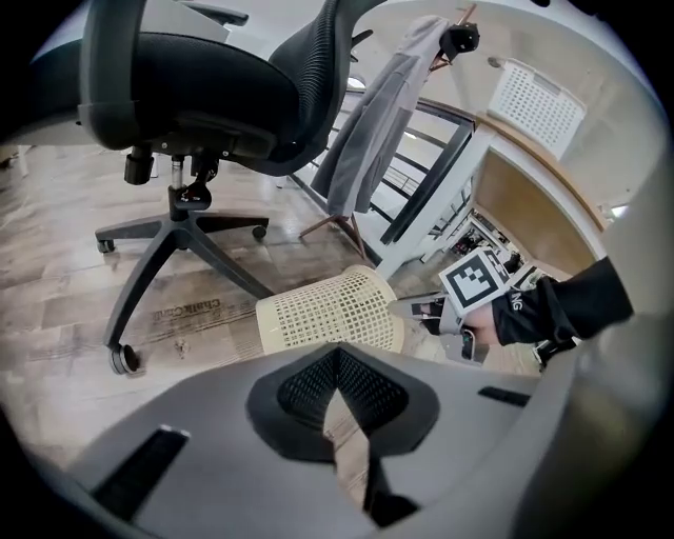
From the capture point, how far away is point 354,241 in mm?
1012

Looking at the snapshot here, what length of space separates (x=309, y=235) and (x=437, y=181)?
751mm

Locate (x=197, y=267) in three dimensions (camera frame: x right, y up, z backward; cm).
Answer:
(-44.0, -0.8, -41.8)

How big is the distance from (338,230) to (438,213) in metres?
0.728

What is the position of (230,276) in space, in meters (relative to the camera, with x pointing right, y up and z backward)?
(-0.264, -0.028, -0.361)

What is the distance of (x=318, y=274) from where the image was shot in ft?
2.163

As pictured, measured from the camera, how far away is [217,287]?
414 mm

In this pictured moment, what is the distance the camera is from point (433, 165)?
2.222 feet

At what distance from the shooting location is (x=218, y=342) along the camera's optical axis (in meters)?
0.319

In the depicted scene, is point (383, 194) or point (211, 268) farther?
point (383, 194)

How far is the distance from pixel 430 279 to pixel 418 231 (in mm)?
939

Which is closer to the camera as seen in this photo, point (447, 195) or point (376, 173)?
point (447, 195)

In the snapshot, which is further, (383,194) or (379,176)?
(383,194)

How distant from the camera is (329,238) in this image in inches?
35.90

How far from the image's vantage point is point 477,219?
1.844 meters

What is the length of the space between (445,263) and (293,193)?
77.64 inches

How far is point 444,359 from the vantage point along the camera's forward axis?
0.587 metres
